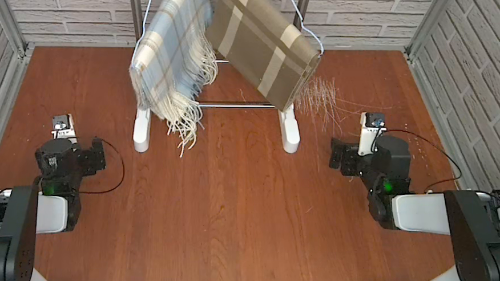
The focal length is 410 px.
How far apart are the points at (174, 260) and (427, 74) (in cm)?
90.7
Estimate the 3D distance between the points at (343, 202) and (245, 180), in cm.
22.6
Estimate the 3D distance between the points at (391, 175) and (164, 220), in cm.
47.0
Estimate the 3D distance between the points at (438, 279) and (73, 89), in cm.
90.9
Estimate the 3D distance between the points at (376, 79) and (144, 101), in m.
0.67
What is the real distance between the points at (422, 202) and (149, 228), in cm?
53.3
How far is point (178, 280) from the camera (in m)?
0.82
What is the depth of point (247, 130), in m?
1.06
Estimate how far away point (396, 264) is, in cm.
84.9
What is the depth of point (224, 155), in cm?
100.8
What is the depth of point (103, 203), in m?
0.93
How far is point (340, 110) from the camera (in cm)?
109.1
